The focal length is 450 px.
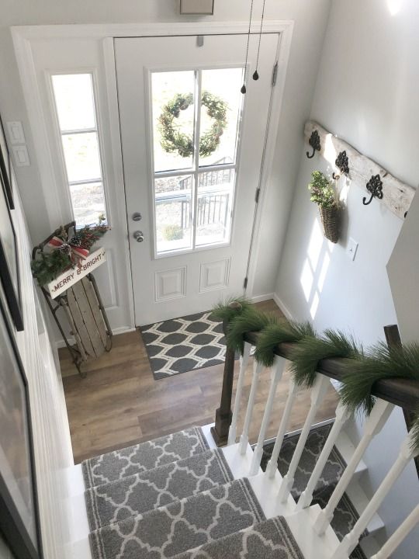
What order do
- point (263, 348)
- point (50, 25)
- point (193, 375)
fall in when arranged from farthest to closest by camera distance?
point (193, 375), point (50, 25), point (263, 348)

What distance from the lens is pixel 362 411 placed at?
3.54ft

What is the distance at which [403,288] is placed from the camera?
1.08 m

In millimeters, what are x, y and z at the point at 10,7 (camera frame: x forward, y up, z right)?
(2047, 1250, -915)

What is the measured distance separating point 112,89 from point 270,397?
6.09 ft

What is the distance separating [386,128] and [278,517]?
6.23 feet

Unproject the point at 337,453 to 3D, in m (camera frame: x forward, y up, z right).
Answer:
(2.65, -1.04, 0.77)

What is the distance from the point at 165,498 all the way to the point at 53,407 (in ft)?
2.13

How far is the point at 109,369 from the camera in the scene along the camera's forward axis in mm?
3117

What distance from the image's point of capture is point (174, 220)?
3.06 meters

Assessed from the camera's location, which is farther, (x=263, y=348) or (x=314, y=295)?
(x=314, y=295)

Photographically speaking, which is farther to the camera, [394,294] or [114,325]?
[114,325]

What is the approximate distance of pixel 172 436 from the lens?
2498 mm

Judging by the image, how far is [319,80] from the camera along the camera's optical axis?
2.79m

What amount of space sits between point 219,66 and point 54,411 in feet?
6.73

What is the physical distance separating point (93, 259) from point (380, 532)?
2.24 meters

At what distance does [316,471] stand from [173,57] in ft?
7.16

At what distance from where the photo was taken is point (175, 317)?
11.6ft

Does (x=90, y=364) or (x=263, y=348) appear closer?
(x=263, y=348)

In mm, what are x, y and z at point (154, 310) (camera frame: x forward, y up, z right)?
(3418, -241, -420)

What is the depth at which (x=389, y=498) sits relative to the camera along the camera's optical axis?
230 cm

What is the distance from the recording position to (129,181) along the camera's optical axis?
2.75 meters

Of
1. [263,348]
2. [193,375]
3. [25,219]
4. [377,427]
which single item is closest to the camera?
[377,427]
